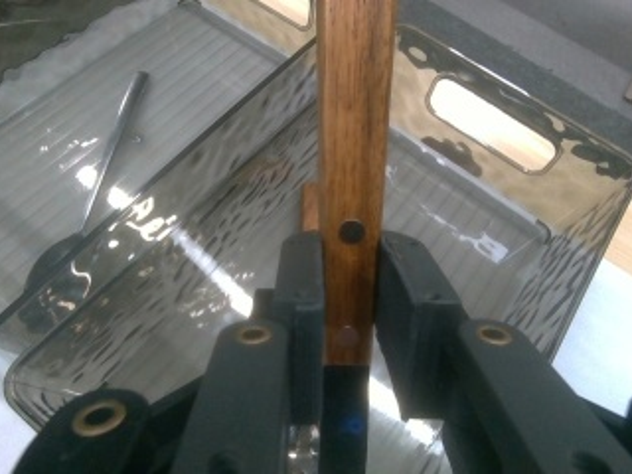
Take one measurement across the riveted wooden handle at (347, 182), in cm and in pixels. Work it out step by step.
Actual span ≈ 1.3 cm
Edges: (318, 182), (384, 182)
Apparent span = 384 - 318 = 66 px
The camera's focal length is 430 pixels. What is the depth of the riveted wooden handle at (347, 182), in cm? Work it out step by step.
Distance = focal length × actual span / apparent span = 430 × 1.3 / 66 = 8.5 cm
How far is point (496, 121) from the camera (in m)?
0.257
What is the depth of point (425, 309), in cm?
7.2
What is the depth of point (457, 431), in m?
0.069
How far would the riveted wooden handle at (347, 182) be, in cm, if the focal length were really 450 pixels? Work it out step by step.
Distance = focal length × actual span / apparent span = 450 × 1.3 / 66 = 8.9 cm
